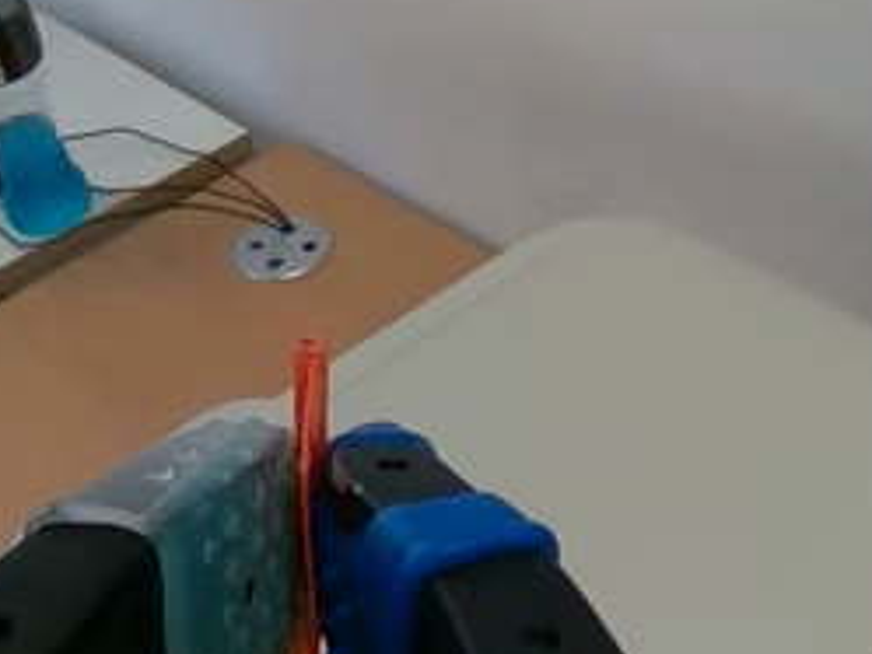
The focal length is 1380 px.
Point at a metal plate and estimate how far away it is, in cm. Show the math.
Location: (267, 257)
Opposite edges: (233, 261), (332, 241)
Apparent size = sqrt((332 - 233)^2 + (261 - 241)^2) = 101 px
True size ≈ 7.7 cm
Depth = focal length * true size / apparent size = 1380 * 7.7 / 101 = 105.2 cm
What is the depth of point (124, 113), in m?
1.206
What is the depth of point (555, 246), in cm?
65.9
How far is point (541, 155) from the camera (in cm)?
92.3
